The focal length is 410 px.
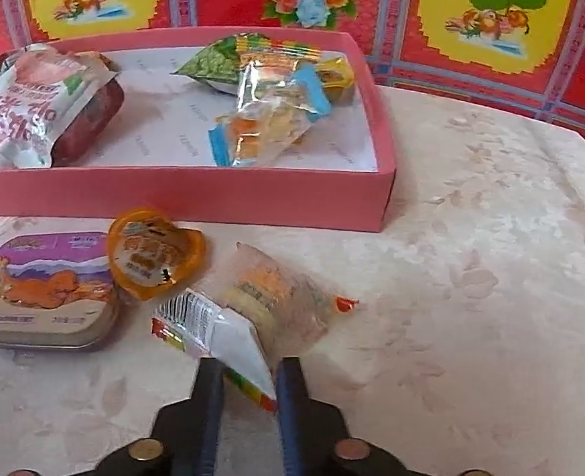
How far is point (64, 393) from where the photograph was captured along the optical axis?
0.12m

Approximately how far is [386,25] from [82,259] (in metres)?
0.25

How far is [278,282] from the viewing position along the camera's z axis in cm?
13.2

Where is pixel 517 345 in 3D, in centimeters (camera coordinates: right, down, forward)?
(9.0, 4.0, 14.1)

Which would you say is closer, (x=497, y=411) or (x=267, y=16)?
(x=497, y=411)

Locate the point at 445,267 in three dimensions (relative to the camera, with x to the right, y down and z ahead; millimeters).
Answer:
(66, 12, 167)

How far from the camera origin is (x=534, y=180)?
0.700 ft

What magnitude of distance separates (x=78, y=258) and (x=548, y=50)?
0.34 metres

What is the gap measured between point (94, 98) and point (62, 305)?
0.427 feet

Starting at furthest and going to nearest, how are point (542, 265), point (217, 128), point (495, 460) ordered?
point (217, 128), point (542, 265), point (495, 460)

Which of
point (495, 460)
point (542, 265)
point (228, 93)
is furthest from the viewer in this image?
point (228, 93)

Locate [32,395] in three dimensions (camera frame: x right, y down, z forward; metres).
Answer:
(-0.089, 0.054, 0.113)

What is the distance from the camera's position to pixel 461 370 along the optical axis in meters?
0.13

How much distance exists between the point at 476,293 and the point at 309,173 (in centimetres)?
8.4

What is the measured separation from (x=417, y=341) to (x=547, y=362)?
0.06 metres

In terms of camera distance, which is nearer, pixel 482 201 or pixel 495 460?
pixel 495 460

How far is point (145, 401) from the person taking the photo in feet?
0.39

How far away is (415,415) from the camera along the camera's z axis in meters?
0.12

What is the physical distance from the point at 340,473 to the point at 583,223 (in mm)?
204

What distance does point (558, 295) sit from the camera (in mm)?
156

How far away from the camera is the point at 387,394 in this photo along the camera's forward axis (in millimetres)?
127

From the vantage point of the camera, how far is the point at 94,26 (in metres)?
0.27

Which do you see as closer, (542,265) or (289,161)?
(542,265)
